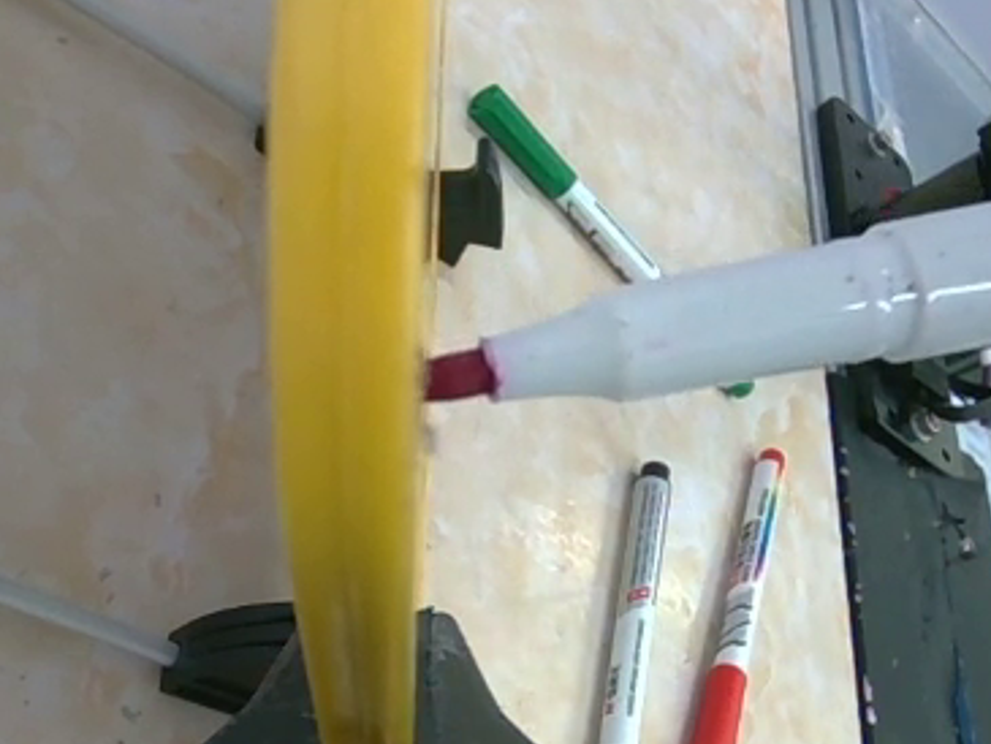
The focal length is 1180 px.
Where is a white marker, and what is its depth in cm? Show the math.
Position in the image: (837, 302)
Endpoints: (958, 206), (985, 345)
Apparent span = sqrt((985 - 958)^2 + (345 - 206)^2) = 142 px
True span: about 1.1 cm
Depth = focal length * true span / apparent span = 1180 * 1.1 / 142 = 9.1 cm
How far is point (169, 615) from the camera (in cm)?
24.2
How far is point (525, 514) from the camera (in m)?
0.33
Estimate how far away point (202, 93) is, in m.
0.30
